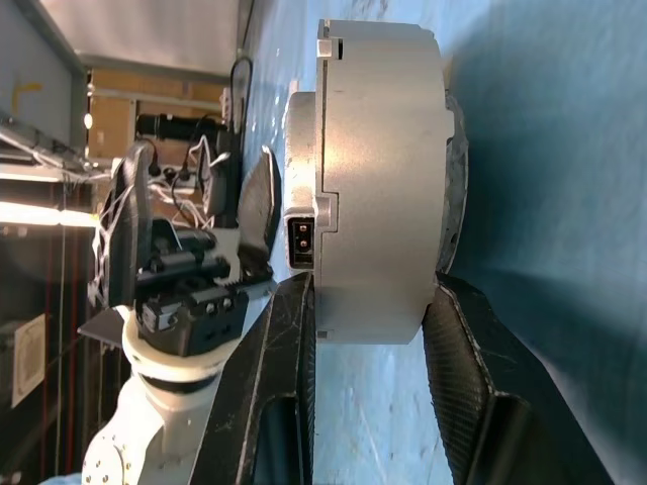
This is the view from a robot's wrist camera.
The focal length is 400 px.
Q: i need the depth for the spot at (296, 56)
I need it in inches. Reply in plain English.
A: Approximately 12.5 inches.
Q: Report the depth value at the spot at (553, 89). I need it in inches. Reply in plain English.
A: Approximately 3.5 inches.
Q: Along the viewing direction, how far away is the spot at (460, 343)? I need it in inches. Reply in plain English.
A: Approximately 2.8 inches.
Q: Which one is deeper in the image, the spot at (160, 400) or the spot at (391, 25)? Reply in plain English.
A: That would be the spot at (160, 400).
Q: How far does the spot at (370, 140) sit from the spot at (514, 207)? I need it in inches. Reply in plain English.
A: 1.7 inches
